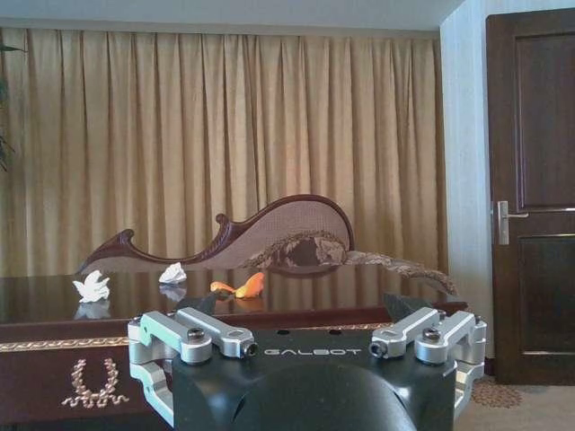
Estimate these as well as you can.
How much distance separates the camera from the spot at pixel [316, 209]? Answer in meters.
Around 2.15 m

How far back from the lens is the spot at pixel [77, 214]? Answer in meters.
Around 2.56 m

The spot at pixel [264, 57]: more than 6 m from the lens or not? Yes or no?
No

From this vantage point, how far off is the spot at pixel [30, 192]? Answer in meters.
Around 2.51 m

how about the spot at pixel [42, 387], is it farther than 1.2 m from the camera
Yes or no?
No

